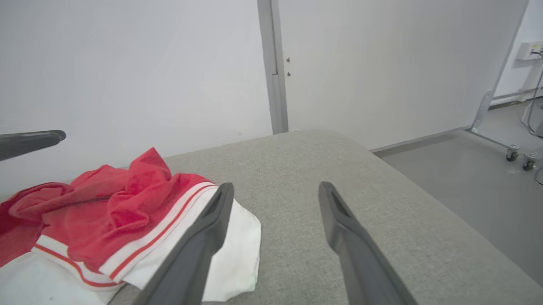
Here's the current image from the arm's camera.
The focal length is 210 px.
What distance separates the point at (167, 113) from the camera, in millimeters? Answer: 499 mm
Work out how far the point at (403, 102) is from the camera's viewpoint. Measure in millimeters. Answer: 777 mm
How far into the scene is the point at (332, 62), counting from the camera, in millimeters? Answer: 612 mm
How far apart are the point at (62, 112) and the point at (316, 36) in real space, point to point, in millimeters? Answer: 626 mm
